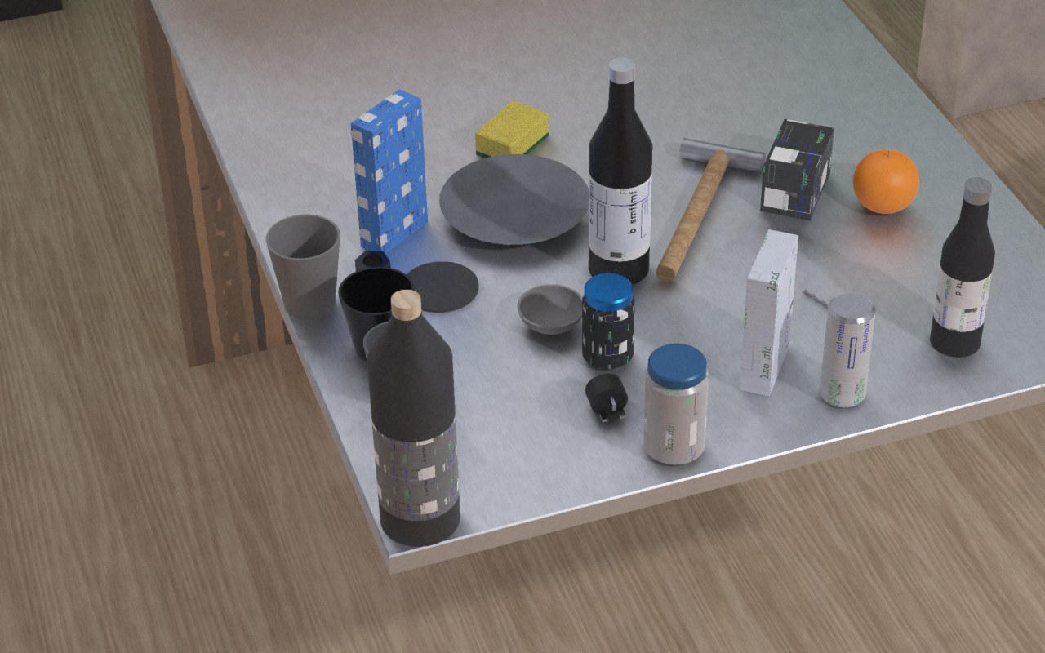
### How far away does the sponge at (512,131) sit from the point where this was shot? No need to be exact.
2.9 metres

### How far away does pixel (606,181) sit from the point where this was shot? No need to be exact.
2.6 metres

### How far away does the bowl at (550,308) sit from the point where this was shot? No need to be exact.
2.6 metres

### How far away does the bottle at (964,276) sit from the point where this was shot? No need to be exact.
2.5 metres

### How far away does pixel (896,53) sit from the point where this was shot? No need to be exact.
4.6 metres

